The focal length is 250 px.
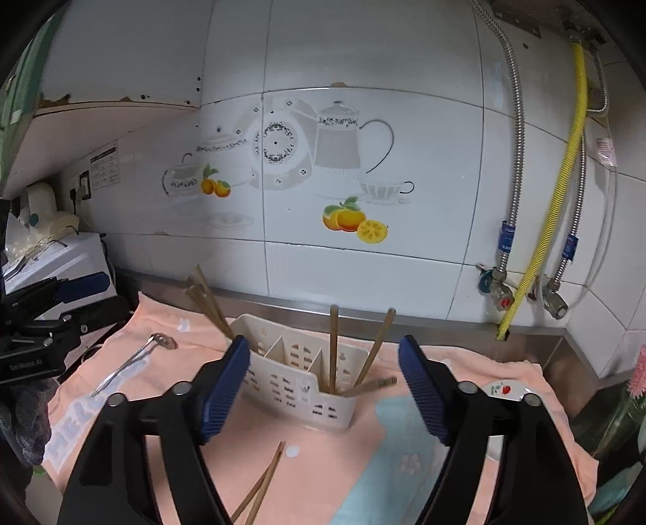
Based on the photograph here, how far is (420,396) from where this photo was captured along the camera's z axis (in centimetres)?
8.8

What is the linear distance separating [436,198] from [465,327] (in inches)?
9.16

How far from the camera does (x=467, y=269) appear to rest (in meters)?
0.354

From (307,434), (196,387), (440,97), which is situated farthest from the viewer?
(307,434)

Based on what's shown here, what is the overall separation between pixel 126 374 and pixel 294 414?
1.146 ft

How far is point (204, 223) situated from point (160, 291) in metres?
0.222

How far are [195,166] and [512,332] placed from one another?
658mm

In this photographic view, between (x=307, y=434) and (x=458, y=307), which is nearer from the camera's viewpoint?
(x=307, y=434)

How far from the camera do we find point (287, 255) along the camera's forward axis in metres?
0.414

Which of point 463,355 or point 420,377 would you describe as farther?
point 463,355

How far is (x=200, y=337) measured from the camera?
0.473 metres

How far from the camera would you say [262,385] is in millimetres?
323

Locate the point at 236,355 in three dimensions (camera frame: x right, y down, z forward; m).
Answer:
(-0.037, 0.035, 0.100)

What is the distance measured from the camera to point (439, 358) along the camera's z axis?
0.399 m

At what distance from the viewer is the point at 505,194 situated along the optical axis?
28.6 centimetres

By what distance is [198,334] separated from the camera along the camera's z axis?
476 mm

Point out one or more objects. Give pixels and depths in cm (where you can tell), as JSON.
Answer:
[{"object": "white appliance", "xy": [52, 259]}, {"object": "cream utensil caddy", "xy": [299, 380], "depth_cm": 27.9}, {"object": "small white plate", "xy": [505, 392], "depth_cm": 33.5}, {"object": "yellow hose", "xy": [541, 242]}, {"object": "metal spoon", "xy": [133, 360], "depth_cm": 38.9}]

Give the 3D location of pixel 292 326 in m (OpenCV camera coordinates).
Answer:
(-0.054, 0.093, 0.442)
